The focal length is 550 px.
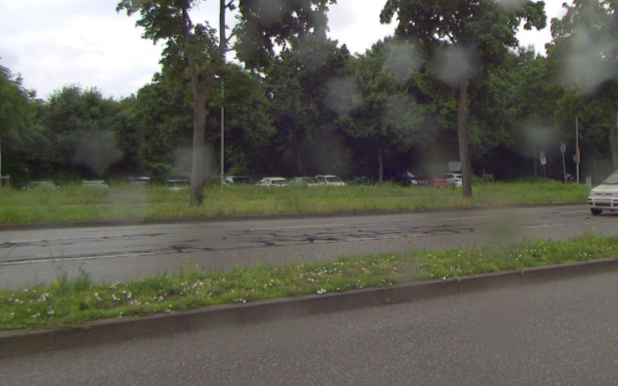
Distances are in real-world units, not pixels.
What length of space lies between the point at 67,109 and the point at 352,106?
21.1 m

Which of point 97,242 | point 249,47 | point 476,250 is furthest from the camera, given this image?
point 249,47

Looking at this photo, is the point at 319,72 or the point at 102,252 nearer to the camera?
the point at 102,252

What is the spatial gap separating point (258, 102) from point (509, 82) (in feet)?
96.5

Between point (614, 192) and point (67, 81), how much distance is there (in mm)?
36225

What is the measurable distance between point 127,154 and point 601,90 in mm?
31266

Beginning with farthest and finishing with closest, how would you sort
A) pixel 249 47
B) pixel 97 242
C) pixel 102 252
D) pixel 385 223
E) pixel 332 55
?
1. pixel 332 55
2. pixel 249 47
3. pixel 385 223
4. pixel 97 242
5. pixel 102 252

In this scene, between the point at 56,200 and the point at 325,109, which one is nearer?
the point at 56,200

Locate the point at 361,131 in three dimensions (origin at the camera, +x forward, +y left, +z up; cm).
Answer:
(4230, -415, 463)

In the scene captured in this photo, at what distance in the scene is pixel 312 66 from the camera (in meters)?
45.6

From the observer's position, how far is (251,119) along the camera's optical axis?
37.9 m

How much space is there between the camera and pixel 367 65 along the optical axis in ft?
184

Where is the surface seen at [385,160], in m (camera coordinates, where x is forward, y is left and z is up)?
(50.03, -7.05, 2.88)

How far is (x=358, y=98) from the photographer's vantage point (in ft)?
142

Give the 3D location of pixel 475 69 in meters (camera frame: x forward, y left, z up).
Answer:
(23.08, -7.28, 5.17)

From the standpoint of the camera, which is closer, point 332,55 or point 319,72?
point 332,55

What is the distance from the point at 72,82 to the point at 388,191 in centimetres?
2862

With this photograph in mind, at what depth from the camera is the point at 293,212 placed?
18.6 m

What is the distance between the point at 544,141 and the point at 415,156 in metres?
22.5

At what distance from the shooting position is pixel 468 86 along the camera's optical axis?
2639 centimetres

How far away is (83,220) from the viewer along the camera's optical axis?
15.8 metres

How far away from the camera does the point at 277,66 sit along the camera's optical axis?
153ft

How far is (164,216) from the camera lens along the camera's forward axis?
16.7 metres
